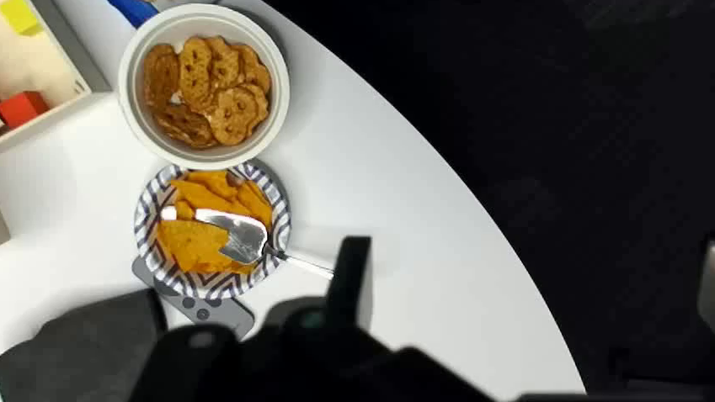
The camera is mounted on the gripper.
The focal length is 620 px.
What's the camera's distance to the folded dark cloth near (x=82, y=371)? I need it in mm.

Roughly 663 millimeters.

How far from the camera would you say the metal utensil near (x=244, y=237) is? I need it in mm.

Roughly 661 millimeters.

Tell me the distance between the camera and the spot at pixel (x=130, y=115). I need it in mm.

Roughly 599 millimeters.

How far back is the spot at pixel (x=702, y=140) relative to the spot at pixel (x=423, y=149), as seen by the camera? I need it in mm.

Roughly 814 millimeters.

